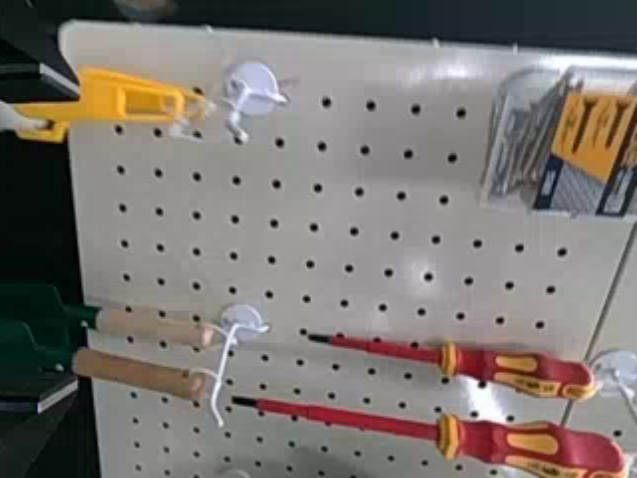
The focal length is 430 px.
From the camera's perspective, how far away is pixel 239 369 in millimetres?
358

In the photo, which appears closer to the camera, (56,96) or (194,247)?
(56,96)

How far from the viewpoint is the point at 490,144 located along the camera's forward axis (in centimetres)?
20.3

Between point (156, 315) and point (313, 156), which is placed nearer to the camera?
point (313, 156)

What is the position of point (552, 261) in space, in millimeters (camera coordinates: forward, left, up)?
(320, -164, -16)

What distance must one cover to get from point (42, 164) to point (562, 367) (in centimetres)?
41.5

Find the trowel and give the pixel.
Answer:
(34,337)

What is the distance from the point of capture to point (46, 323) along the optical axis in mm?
321

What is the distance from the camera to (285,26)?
0.298 m

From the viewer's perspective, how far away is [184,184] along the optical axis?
306mm

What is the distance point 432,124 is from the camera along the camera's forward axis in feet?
0.953

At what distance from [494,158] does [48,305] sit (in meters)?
0.320

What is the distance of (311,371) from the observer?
356 millimetres

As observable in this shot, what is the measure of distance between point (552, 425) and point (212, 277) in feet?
0.792

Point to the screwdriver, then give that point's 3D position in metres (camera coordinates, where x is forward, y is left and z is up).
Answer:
[492,367], at (0.320, -0.123, -0.092)

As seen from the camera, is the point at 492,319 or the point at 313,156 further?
the point at 492,319

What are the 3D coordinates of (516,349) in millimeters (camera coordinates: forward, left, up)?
(344, -150, -85)

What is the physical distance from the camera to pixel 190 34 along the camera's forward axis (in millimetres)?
273

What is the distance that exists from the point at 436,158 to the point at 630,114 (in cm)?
11.6
